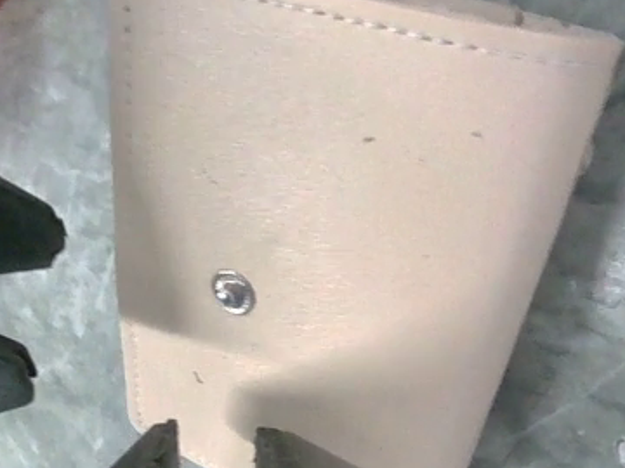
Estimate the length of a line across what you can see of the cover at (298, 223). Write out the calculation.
Real span ≈ 7.5 cm
Edge pixels: (112, 160), (528, 303)
Span in pixels = √((528 - 112)² + (303 - 160)²) = 440 px
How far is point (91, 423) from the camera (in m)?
0.277
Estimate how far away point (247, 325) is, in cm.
13.7
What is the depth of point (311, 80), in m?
0.108
